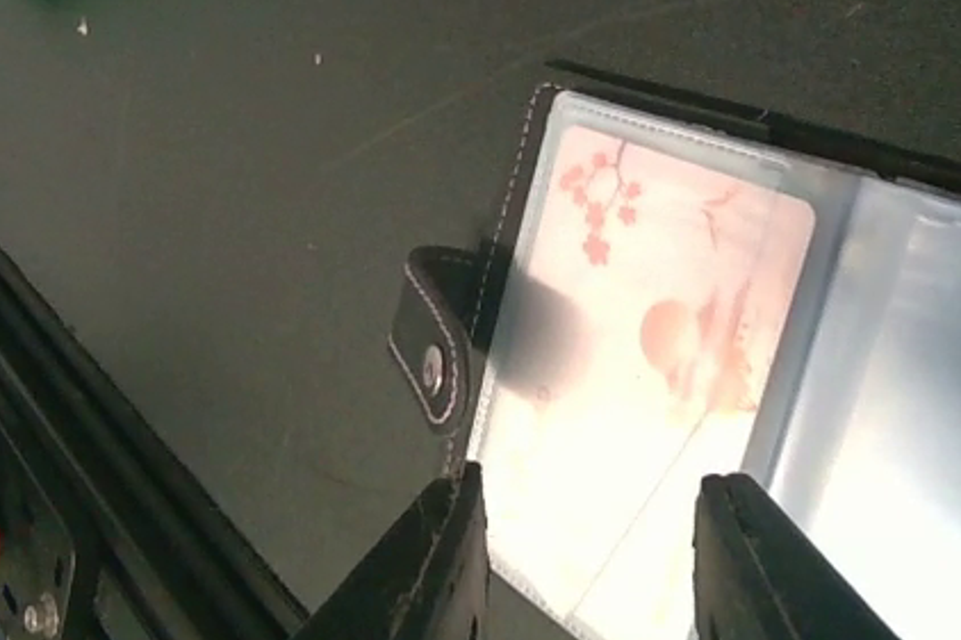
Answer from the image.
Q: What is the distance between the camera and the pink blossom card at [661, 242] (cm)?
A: 15.4 centimeters.
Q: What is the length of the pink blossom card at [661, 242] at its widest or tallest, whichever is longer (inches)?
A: 3.7 inches.
